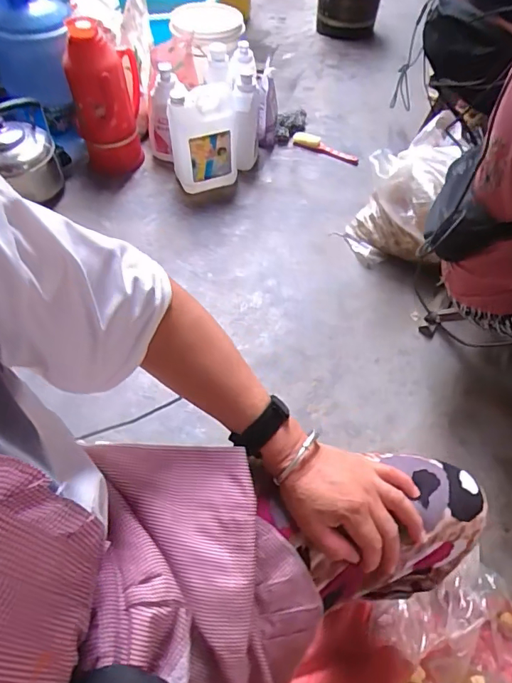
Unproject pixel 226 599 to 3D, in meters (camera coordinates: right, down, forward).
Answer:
(-0.024, 0.209, 0.382)

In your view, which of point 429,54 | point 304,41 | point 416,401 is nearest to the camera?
point 416,401

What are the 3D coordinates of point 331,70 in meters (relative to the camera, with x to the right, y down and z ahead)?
(0.325, -1.163, 2.022)

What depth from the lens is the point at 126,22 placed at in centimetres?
143.3

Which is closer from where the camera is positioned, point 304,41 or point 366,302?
point 366,302

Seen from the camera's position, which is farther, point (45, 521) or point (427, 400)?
point (427, 400)

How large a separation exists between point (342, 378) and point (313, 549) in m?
0.65

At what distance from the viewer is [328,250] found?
4.226 ft

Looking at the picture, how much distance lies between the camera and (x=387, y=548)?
413mm

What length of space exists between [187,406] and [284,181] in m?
0.85

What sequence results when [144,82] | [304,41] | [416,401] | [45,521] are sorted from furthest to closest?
[304,41] → [144,82] → [416,401] → [45,521]

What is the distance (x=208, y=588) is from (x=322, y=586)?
10.9 cm

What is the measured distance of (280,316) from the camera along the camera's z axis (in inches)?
44.66

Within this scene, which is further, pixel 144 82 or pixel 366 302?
pixel 144 82

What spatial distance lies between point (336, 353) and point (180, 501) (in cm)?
73.2

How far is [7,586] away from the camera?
237 millimetres

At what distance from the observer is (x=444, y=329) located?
1.10 m

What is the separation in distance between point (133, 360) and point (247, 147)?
121.3 centimetres

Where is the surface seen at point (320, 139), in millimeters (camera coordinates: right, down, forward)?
(219, -687, 1598)

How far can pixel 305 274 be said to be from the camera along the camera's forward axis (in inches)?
48.01

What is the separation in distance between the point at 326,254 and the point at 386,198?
0.21 m

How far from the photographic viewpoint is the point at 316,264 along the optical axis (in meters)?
1.25

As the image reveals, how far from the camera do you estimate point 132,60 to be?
1.38 m
